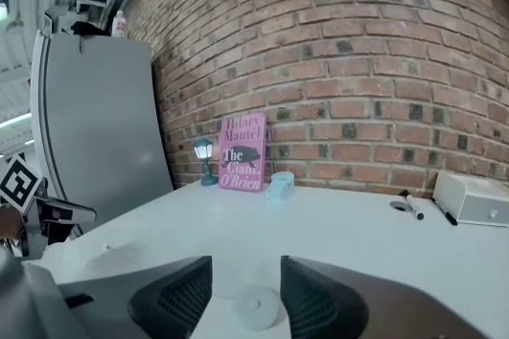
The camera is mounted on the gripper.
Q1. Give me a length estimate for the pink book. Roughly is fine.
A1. around 24 centimeters

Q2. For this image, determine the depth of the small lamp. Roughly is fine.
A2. around 51 centimeters

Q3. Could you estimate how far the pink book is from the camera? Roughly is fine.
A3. around 44 centimeters

